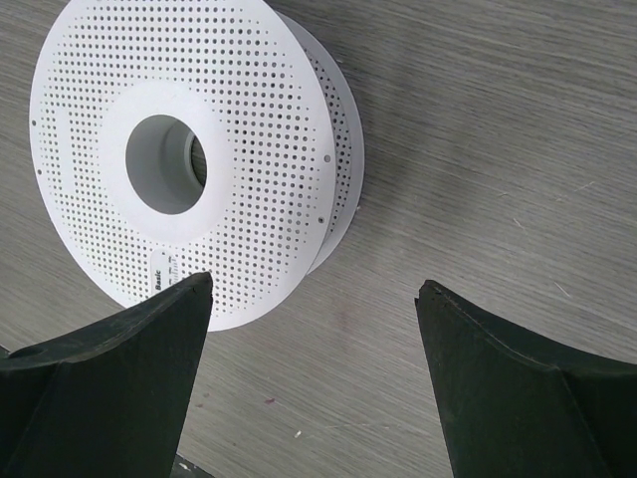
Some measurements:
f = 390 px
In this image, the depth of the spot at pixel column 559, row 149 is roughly 8.3in.
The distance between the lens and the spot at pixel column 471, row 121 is 8.7in.
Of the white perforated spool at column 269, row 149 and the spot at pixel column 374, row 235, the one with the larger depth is the spot at pixel column 374, row 235.
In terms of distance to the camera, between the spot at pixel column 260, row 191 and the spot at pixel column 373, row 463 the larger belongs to the spot at pixel column 373, row 463.
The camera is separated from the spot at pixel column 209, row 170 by 8.1in.
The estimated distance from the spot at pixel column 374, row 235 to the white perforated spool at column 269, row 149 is 3.8in.
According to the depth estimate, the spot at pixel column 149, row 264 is 9.2in from the camera.
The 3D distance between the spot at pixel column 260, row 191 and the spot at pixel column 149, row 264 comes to 3.5in.
